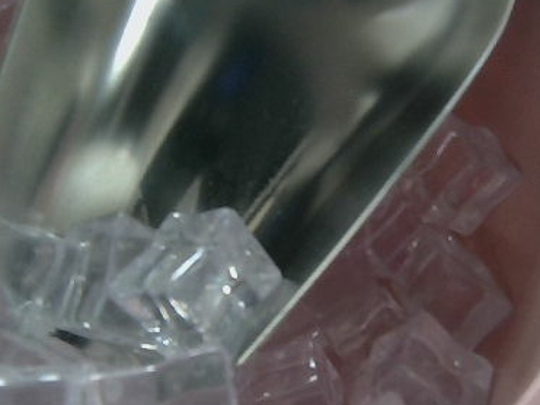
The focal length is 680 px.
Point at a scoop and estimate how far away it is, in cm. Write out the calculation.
Position in the image: (253, 51)
Edges: (22, 3), (456, 99)
Span in the image = √((456 − 22)² + (99 − 3)²) = 444 px
Actual span ≈ 9.1 cm
Distance = focal length × actual span ÷ span in the image = 680 × 9.1 ÷ 444 = 13.9 cm
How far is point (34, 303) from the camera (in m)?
0.13
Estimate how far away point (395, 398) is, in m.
0.14
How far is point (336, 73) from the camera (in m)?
0.14
